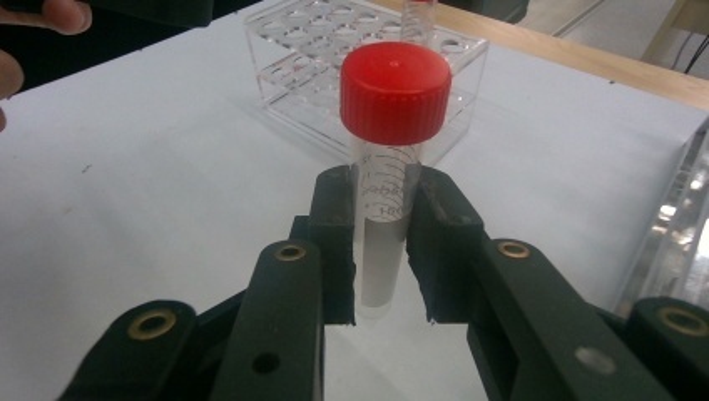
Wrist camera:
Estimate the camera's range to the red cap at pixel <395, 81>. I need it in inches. about 2.4 in
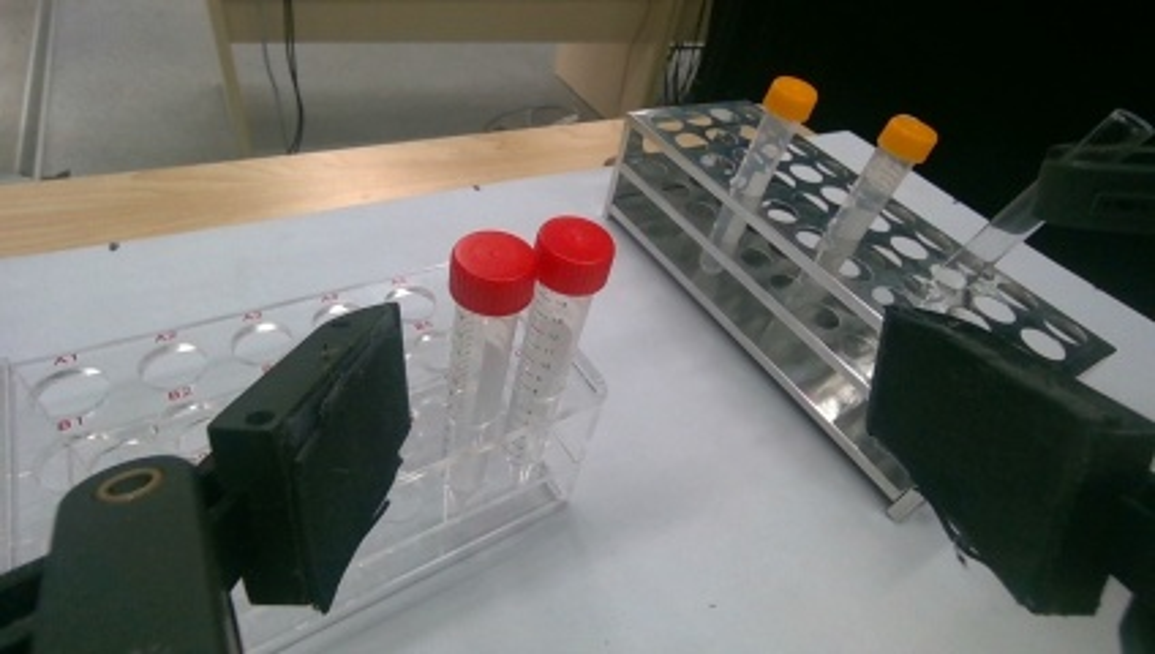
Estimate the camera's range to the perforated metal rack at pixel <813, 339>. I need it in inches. about 10.8 in
